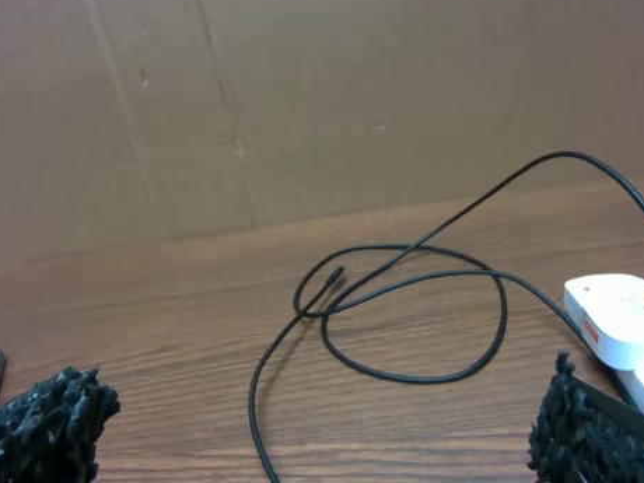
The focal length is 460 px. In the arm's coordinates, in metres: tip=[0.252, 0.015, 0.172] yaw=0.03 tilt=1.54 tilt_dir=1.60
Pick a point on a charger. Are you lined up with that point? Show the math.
Charger: pixel (637, 329)
Going straight down, the gripper lands: below the picture
Gap right in the picture: about 0.170 m
Gap up in the picture: about 0.152 m
Picture right, in the arm's axes = (cos(yaw), sin(yaw)) = (cos(0.03), sin(0.03)) = (1.000, 0.030)
Picture up, in the arm's axes = (-sin(yaw), cos(yaw)) = (-0.030, 1.000)
Move = gap right * picture right + gap up * picture up = 0.170 * (1.000, 0.030) + 0.152 * (-0.030, 1.000) = (0.165, 0.157) m
New position = tip + move = (0.252, 0.015) + (0.165, 0.157) = (0.417, 0.172) m
Length of the move = sqrt(0.165^2 + 0.157^2) = 0.228 m
Lined up (within 0.02 m)? 0.228 >= 0.02, so no
